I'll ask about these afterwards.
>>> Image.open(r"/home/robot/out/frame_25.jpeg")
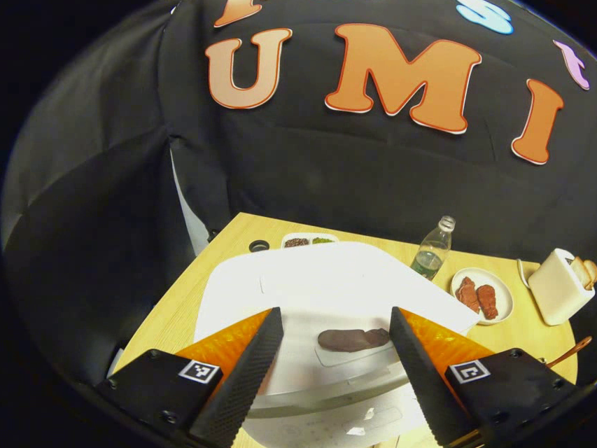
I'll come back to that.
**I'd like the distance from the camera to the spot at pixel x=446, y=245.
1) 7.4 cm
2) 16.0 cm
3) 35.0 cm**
3

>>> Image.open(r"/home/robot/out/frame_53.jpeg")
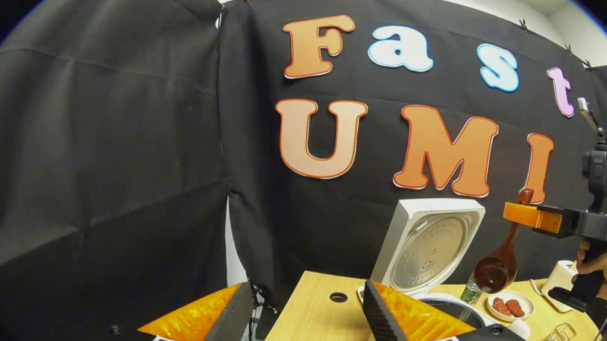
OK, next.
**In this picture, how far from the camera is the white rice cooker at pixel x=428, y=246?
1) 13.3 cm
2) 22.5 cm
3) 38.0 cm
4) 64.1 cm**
3

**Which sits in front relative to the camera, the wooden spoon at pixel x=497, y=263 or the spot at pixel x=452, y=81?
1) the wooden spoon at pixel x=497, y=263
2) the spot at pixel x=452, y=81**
1

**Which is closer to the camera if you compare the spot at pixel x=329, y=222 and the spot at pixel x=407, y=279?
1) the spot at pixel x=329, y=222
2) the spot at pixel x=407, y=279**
2

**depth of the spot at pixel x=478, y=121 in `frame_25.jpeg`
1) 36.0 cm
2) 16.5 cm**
1

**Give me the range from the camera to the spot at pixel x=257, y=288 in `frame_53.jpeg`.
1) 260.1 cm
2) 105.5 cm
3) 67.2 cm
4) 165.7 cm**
2

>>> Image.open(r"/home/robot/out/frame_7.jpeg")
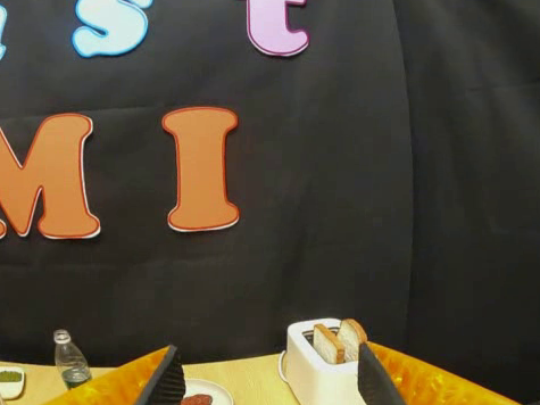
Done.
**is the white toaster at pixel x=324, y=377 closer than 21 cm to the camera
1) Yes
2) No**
2

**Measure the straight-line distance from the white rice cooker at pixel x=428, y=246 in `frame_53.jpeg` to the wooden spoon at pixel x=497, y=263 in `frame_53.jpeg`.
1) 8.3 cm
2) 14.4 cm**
2

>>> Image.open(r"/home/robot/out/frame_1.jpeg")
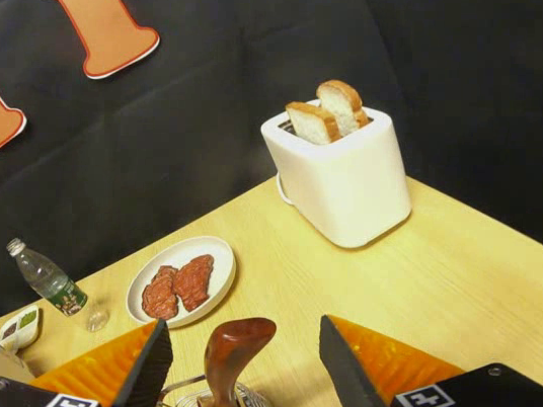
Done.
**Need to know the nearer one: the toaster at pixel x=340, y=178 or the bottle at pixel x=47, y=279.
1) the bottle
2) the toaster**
2

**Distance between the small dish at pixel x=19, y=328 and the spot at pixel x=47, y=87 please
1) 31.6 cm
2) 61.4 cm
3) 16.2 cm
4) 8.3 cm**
2

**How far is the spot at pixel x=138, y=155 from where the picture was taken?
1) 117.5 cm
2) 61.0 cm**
2

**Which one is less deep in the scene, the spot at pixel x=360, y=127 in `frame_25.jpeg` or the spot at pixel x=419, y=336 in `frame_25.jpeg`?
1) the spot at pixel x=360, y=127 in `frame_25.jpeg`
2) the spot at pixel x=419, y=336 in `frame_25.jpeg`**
2

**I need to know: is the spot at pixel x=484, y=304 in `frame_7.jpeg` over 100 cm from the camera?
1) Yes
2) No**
2

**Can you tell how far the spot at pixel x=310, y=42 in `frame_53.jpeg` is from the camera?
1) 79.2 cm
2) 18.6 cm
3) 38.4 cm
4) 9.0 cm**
1

